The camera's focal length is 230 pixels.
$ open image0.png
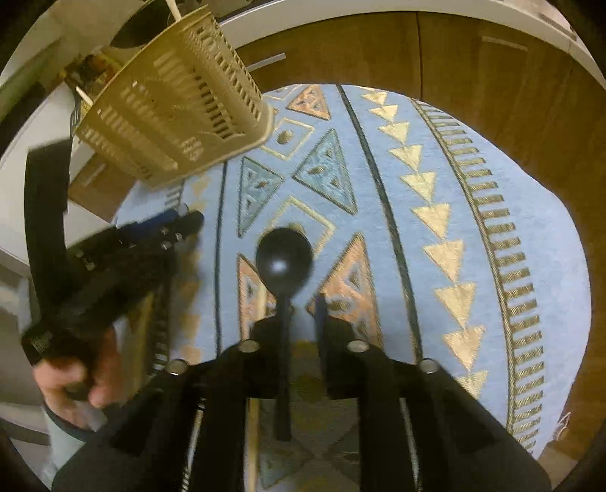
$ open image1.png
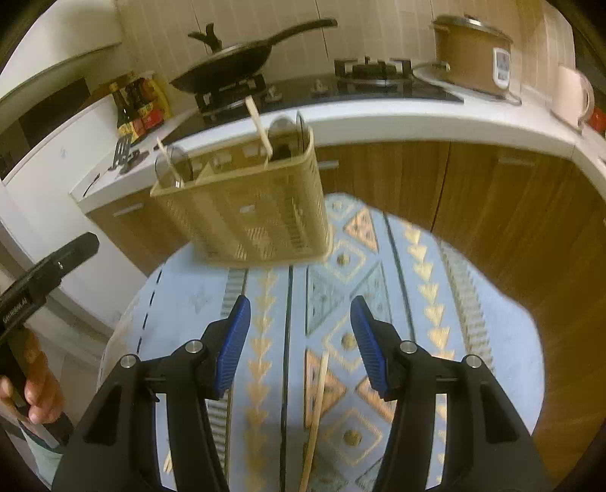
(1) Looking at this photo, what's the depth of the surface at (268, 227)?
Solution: Approximately 9.5 in.
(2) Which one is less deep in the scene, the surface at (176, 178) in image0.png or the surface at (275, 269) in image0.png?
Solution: The surface at (275, 269) in image0.png.
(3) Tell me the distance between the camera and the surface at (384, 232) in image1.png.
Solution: Approximately 11.5 in.
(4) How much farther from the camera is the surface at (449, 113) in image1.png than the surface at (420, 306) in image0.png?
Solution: 7.0 in.
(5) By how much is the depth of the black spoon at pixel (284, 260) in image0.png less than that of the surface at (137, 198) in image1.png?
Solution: 12.9 in.
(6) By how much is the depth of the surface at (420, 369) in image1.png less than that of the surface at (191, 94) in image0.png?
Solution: 3.1 in.
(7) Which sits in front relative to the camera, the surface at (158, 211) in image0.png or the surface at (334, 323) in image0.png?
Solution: The surface at (334, 323) in image0.png.
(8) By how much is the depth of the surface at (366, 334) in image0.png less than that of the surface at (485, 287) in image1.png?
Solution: 3.3 in.
